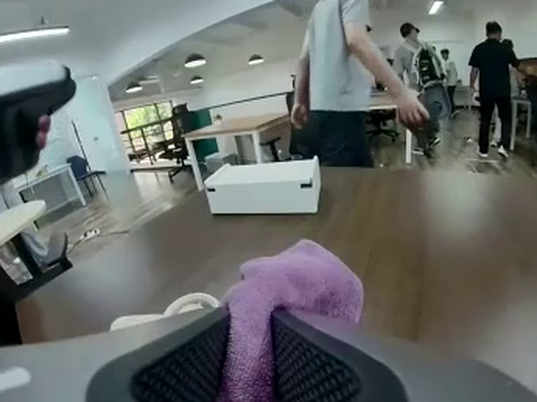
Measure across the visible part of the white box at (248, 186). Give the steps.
Actual size ~ 24.7 cm
Edges: (206, 186), (319, 186)
Size in the image = 319 - 206 = 113 px
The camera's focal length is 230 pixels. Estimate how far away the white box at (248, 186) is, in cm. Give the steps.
Depth = focal length * actual size / size in the image = 230 * 24.7 / 113 = 50.3 cm
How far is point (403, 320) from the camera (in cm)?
21.5
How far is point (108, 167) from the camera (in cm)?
519.5
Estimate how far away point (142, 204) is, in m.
3.081
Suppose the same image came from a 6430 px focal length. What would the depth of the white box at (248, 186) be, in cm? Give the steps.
Depth = focal length * actual size / size in the image = 6430 * 24.7 / 113 = 1405.5 cm
